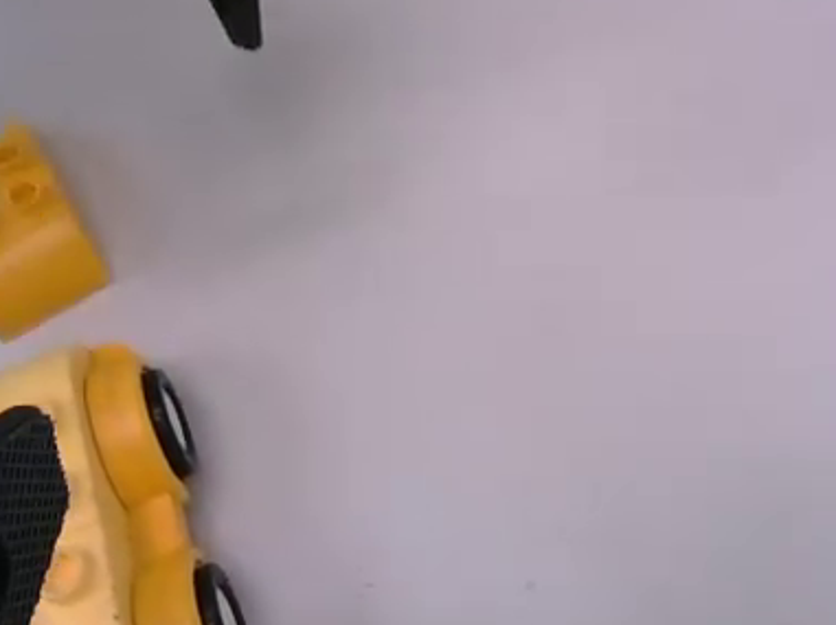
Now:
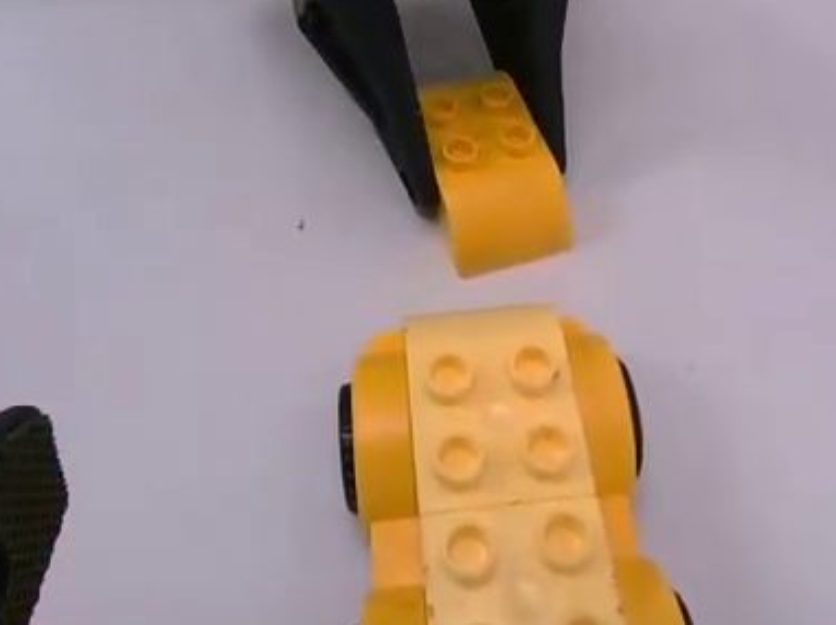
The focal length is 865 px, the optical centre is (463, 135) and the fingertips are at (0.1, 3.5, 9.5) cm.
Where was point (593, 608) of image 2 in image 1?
out of view
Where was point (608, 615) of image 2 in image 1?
out of view
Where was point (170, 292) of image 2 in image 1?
out of view
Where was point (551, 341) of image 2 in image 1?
[59, 385]
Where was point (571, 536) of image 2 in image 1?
[69, 565]
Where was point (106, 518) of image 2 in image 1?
out of view
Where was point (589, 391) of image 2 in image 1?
[105, 417]
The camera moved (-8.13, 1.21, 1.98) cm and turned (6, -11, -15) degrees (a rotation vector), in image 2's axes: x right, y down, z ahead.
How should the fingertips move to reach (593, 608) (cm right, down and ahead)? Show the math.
In image 1: out of view, so can't triangulate
Depth ~ 13.7 cm
Right of the camera = (x - centre x) * depth / focal length = (593 - 463) * 13.7 / 865 = 2.1 cm
Down from the camera = (y - centre y) * depth / focal length = (608 - 135) * 13.7 / 865 = 7.5 cm
From the fingertips = (right, down, depth) - fingertips = (2.1, 7.5, 13.7) - (0.1, 3.5, 9.5) = (2.0, 4.0, 4.2) cm
Between the fingers? no
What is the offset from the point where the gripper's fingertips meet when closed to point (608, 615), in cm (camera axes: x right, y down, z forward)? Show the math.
In image 1: out of view, so can't triangulate
Depth ~ 13.6 cm
Right of the camera = (x - centre x) * depth / focal length = (608 - 463) * 13.6 / 865 = 2.3 cm
Down from the camera = (y - centre y) * depth / focal length = (615 - 135) * 13.6 / 865 = 7.5 cm
From the fingertips = (right, down, depth) - fingertips = (2.3, 7.5, 13.6) - (0.1, 3.5, 9.5) = (2.2, 4.0, 4.1) cm
Between the fingers? no
